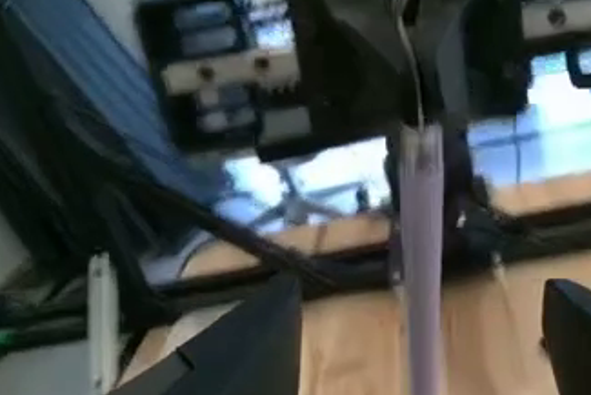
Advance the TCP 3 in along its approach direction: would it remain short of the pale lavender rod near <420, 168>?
no
